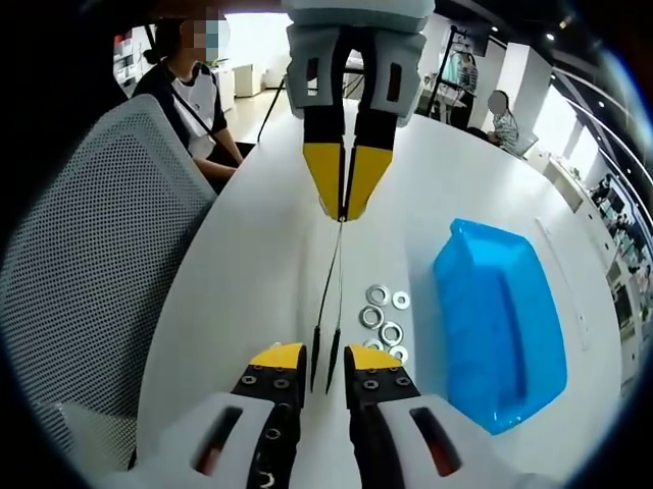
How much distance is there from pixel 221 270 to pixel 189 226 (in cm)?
8.1

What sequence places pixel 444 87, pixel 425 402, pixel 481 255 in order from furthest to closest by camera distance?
pixel 444 87 > pixel 481 255 > pixel 425 402

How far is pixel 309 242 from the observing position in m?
0.194

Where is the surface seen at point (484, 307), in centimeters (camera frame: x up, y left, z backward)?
(-3.8, -10.1, -10.9)

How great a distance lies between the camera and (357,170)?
0.110m

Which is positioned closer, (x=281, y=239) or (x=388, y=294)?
(x=388, y=294)

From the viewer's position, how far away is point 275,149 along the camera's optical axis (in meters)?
0.301

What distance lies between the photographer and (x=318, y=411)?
0.110 metres

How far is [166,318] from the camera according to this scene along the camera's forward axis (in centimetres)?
13.2

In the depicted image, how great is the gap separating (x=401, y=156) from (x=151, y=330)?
417 mm

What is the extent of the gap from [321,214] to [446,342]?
6.61 inches

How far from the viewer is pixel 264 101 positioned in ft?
9.329

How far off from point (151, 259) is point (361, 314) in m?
0.197

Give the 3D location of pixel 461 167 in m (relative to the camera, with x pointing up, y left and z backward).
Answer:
(0.163, -0.268, -0.350)

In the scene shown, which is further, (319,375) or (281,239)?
(281,239)

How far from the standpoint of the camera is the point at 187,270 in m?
0.162

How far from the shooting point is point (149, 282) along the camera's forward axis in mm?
149
